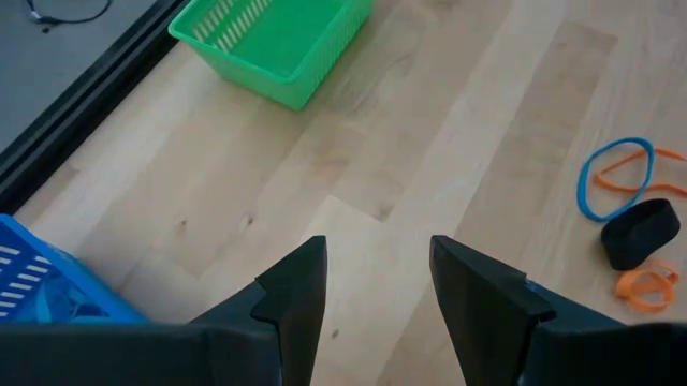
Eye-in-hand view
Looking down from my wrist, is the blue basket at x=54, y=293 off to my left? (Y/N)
Y
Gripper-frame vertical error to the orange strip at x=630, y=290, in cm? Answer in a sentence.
The TCP, moving up or down in the tool frame to center on the orange strip at x=630, y=290, needs to go 7.6 cm down.
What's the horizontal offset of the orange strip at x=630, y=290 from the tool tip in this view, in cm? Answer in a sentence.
The left-right offset of the orange strip at x=630, y=290 with respect to the end effector is 17.2 cm right.
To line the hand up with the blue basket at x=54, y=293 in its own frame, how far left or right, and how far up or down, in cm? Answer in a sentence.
The in-plane displacement from the gripper axis to the blue basket at x=54, y=293 amounts to 20.8 cm left and 8.5 cm down.
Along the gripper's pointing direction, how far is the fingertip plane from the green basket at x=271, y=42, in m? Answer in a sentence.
Depth-wise, along the approach, the green basket at x=271, y=42 lies in front of the fingers by 0.250 m.
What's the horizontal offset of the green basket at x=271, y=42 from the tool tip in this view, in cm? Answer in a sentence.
To line the gripper up with the green basket at x=271, y=42, it needs to move 8.0 cm left.
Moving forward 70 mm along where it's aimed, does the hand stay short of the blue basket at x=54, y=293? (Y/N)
Y
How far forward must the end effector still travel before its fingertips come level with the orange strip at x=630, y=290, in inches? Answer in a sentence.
The orange strip at x=630, y=290 lies ahead of the gripper tips, along the gripper axis, by 3.6 in.
